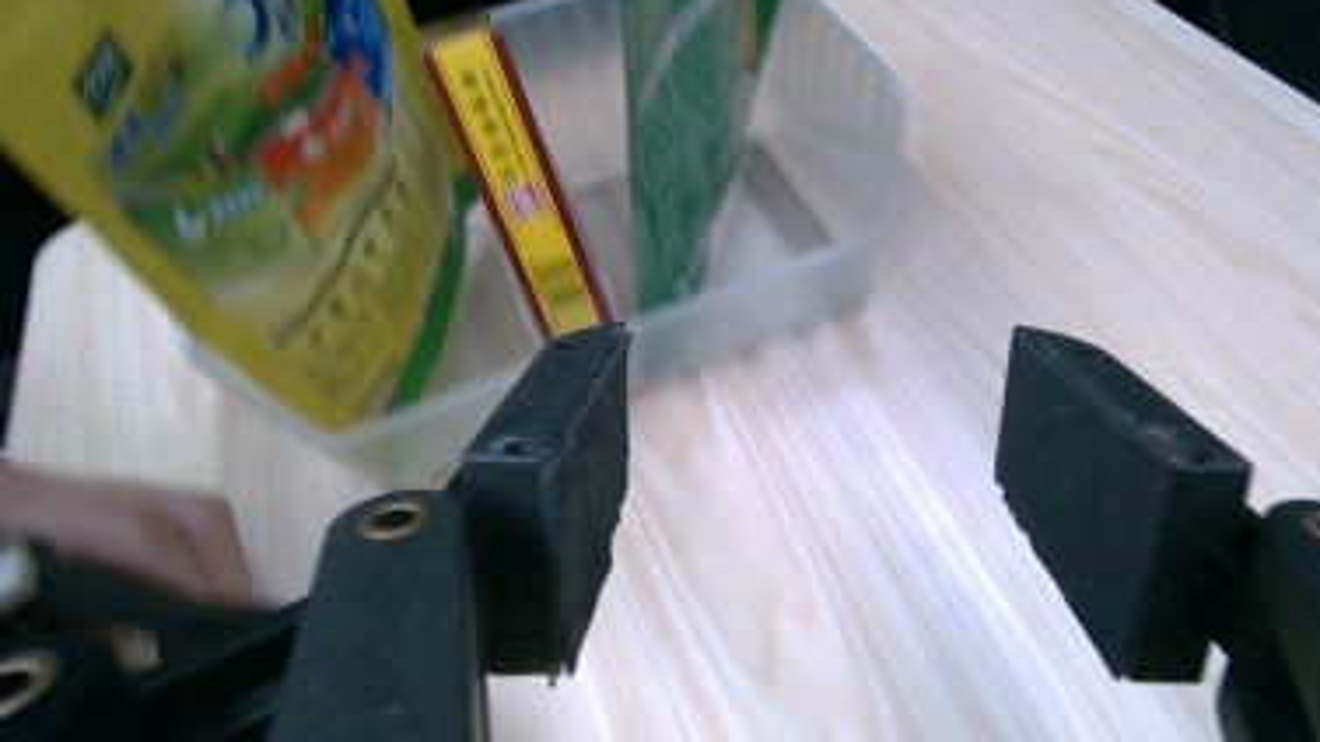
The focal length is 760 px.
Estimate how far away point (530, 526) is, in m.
0.069
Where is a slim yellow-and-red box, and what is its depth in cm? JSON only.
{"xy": [516, 183], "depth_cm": 23.2}
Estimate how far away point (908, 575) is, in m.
0.248
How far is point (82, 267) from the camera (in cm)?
36.7
